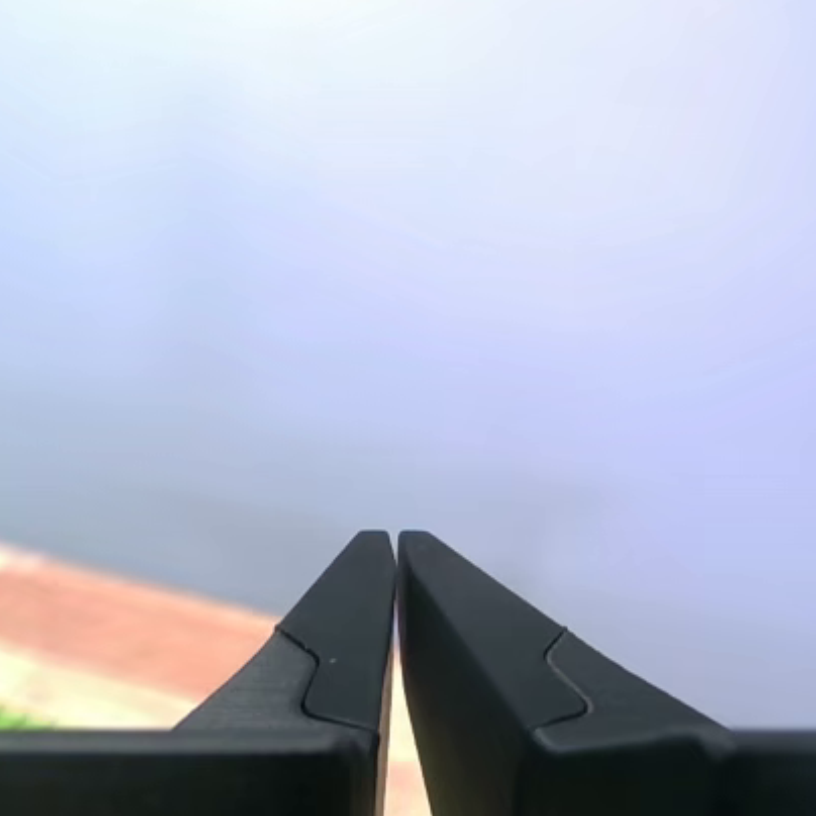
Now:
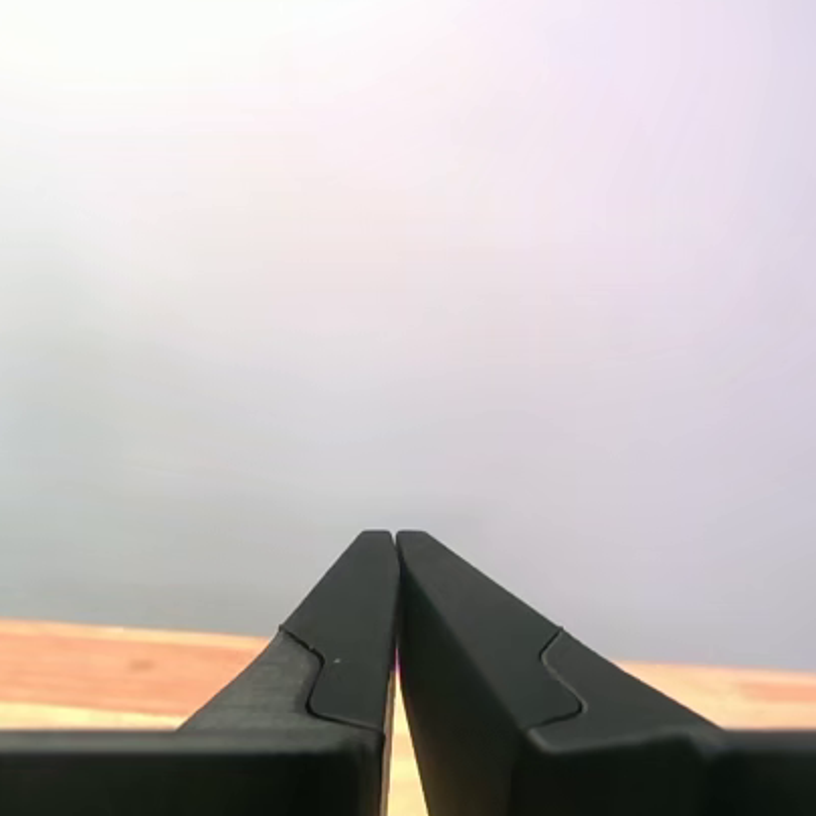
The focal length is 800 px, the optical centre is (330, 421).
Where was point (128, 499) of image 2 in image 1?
[249, 430]
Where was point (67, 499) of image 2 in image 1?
[191, 422]
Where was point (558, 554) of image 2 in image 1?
[679, 541]
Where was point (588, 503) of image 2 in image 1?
[721, 495]
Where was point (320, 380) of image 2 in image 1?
[454, 336]
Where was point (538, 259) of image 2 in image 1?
[710, 233]
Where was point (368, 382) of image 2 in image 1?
[504, 344]
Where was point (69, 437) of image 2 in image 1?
[198, 363]
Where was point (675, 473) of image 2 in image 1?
out of view
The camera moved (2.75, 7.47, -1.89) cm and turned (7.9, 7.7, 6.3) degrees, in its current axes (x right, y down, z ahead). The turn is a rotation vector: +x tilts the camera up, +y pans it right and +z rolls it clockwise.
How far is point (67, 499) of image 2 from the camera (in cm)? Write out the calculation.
In image 1: (191, 422)
Lens distortion: small
Without the rotation = (191, 422) rotated by (-7.9, -7.7, -6.3) degrees = (82, 557)
Parallax in y = 557 - 499 = 58 px
Pixels from centre = 557 - 421 = 136 px
Depth = (focal length * move down - pixels from centre * move ahead) / parallax = (800 * 7.47 - 136 * (-1.89)) / 58 = (5976 - (-257.04)) / 58 = 6233.04 / 58 = 107.5 cm
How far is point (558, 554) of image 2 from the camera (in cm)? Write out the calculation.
In image 1: (679, 541)
Lens distortion: small
Without the rotation = (679, 541) rotated by (-7.9, -7.7, -6.3) degrees = (581, 615)
Parallax in y = 615 - 554 = 61 px
Pixels from centre = 615 - 421 = 194 px
Depth = (focal length * move down - pixels from centre * move ahead) / parallax = (800 * 7.47 - 194 * (-1.89)) / 61 = (5976 - (-366.66)) / 61 = 6342.66 / 61 = 104.0 cm
